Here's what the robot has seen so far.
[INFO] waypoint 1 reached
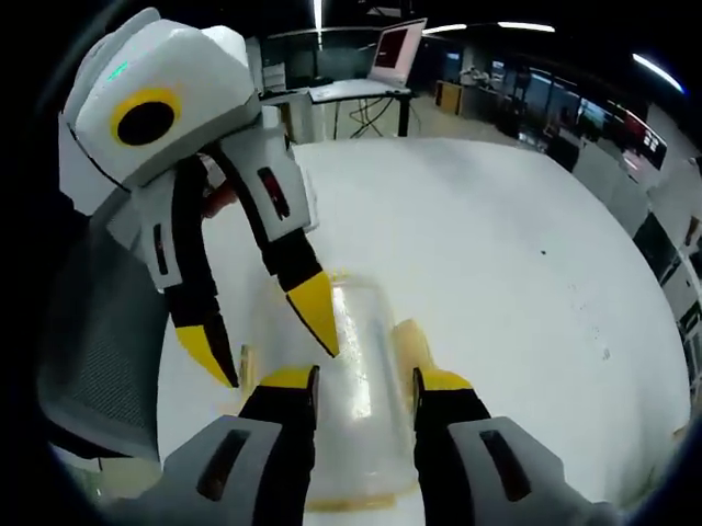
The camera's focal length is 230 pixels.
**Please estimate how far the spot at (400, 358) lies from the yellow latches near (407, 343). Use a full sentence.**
The direct distance between the spot at (400, 358) and the yellow latches near (407, 343) works out to 0.7 inches.

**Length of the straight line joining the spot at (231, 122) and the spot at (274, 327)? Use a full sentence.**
A string stretched from the spot at (231, 122) to the spot at (274, 327) would measure 8.3 inches.

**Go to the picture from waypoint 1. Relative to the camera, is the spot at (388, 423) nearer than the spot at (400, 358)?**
yes

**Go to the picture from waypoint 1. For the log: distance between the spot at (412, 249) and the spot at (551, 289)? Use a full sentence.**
The actual distance between the spot at (412, 249) and the spot at (551, 289) is close to 8.8 inches.

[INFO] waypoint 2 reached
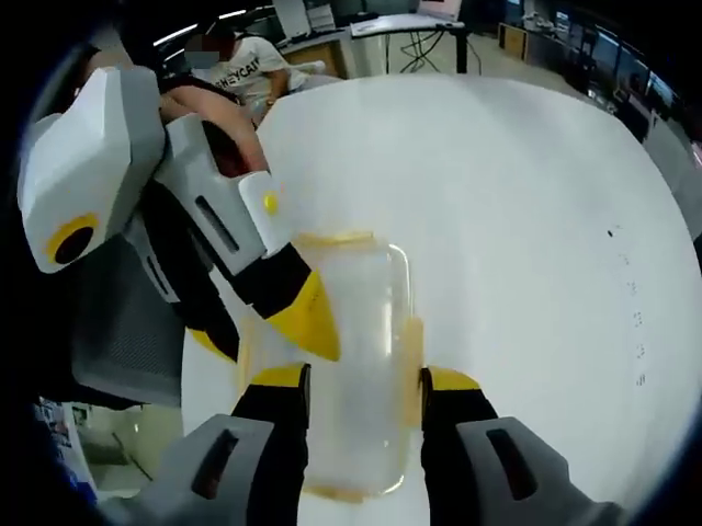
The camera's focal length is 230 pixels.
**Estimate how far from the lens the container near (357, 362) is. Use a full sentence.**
The depth at the container near (357, 362) is 7.5 inches.

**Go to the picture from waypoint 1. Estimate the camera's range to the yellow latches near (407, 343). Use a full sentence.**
The picture puts the yellow latches near (407, 343) at a depth of 8.7 inches.

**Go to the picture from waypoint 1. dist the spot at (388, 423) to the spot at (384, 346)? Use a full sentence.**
The straight-line distance between the spot at (388, 423) and the spot at (384, 346) is 3.1 inches.

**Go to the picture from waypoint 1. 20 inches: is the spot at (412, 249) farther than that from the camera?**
no

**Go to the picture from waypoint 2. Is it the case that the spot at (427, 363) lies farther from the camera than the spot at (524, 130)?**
no

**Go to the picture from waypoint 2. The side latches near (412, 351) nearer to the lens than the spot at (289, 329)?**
no

